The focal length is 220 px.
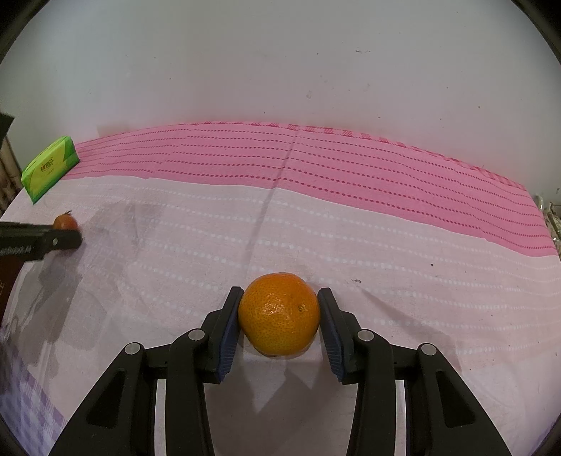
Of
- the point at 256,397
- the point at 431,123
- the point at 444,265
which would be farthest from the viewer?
the point at 431,123

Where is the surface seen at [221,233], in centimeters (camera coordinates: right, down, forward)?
(-4.3, 0.4, 15.7)

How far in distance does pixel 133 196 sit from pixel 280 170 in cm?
15.4

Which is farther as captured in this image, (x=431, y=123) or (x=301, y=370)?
(x=431, y=123)

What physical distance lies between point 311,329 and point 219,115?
313mm

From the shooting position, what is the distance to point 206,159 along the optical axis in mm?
227

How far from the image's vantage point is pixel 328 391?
8.8cm

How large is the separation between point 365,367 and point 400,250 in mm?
113

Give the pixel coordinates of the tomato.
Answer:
[64,221]

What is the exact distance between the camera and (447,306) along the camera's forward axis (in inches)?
4.54

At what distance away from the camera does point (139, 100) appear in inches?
10.99

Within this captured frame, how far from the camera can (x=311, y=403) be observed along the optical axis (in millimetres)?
84

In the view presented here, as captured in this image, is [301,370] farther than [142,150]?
No

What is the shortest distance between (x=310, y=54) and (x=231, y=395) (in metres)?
0.33

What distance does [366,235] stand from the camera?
0.16 m

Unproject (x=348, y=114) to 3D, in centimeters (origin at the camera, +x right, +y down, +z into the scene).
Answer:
(9.2, -15.3, 25.9)

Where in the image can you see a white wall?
(279, 66)

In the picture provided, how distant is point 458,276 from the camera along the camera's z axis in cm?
13.1

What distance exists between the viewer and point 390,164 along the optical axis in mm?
223
